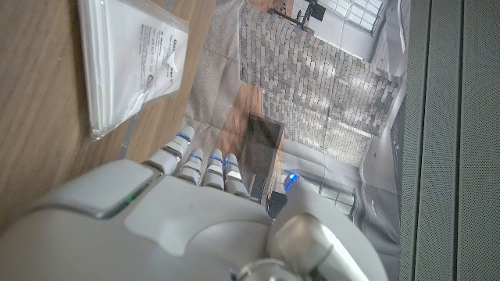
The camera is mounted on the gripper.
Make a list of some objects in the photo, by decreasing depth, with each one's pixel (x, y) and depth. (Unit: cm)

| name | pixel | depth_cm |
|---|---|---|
| gray perforated panel | [419, 9] | 153.9 |
| gray perforated panel | [434, 253] | 108.1 |
| clear plastic packet | [134, 51] | 17.9 |

